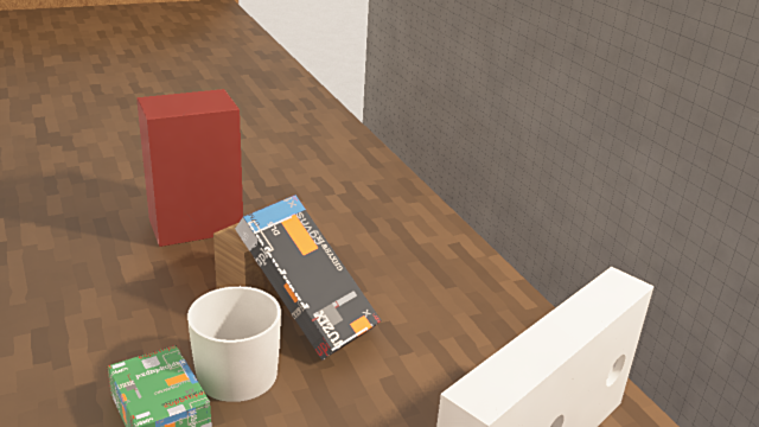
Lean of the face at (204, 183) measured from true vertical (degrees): 0 deg
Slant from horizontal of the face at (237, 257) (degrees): 89 deg
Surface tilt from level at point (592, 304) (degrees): 0 deg
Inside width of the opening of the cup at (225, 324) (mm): 60 mm
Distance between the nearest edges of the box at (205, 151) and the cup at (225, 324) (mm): 161 mm
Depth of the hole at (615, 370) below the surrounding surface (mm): 5 mm
